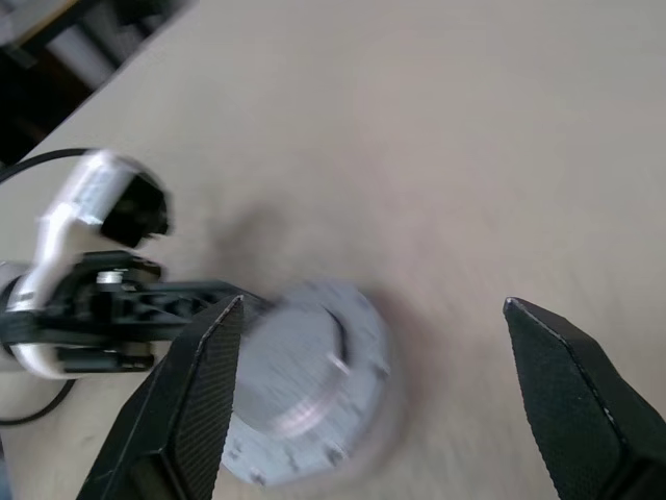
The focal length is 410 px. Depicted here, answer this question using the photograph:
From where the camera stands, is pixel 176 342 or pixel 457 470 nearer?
pixel 176 342

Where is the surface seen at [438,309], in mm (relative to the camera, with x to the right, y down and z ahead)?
(52, 28, 193)

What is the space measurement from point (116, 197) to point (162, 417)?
0.192 metres

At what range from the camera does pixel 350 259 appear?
23.4 cm

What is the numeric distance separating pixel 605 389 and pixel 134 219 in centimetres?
23.5

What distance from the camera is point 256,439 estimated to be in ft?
0.504

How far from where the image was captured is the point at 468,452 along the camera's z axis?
6.09 inches

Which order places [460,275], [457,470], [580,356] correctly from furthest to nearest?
[460,275], [457,470], [580,356]

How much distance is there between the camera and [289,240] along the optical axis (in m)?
0.264

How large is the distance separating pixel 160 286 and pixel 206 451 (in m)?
0.148

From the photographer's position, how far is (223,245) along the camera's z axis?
28.6cm

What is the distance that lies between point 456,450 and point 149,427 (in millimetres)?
131

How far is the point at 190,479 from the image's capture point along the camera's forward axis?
0.066m

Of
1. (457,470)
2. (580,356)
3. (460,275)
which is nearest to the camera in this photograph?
(580,356)

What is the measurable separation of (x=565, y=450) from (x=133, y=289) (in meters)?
0.194

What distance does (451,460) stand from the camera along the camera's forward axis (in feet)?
0.511

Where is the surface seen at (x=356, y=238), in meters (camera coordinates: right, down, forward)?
(0.017, -0.007, 0.241)

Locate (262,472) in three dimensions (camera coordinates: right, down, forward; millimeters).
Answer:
(-24, 82, 150)

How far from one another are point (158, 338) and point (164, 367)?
148mm

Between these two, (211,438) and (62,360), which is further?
(62,360)

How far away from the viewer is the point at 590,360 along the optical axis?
73 mm

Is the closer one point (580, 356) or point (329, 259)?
point (580, 356)

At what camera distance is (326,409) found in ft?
0.494
